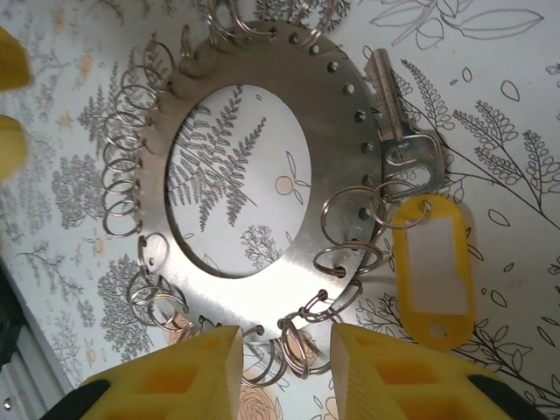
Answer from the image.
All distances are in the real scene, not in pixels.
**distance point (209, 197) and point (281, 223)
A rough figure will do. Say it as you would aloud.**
Forty-two millimetres.

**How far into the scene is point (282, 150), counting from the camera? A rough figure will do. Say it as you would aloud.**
One hundred forty-one millimetres.

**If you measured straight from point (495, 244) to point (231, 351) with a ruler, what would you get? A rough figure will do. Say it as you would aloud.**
Eighty-one millimetres.

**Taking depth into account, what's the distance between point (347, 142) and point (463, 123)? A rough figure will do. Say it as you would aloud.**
Thirty-seven millimetres.

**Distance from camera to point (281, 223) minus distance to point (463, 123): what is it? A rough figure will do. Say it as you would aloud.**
Thirty-six millimetres.

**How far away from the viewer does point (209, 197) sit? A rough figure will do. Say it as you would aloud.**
One hundred sixty-three millimetres.

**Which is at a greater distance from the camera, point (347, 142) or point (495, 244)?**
Point (347, 142).

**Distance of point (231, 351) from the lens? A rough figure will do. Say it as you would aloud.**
Seventy-five millimetres.

